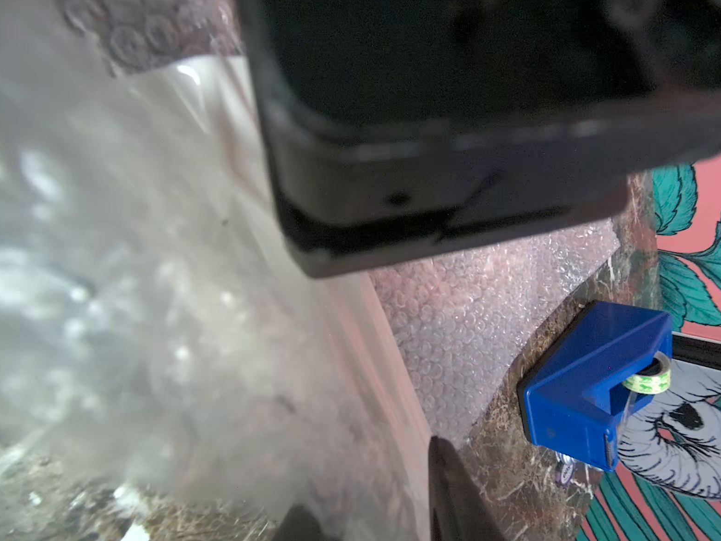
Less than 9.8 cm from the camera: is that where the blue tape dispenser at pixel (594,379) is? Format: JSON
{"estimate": false}

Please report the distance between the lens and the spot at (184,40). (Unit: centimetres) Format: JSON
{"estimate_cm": 11.7}

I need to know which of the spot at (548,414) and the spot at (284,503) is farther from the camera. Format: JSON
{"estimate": "spot at (548,414)"}

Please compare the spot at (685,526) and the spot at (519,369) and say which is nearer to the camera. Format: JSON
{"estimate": "spot at (519,369)"}

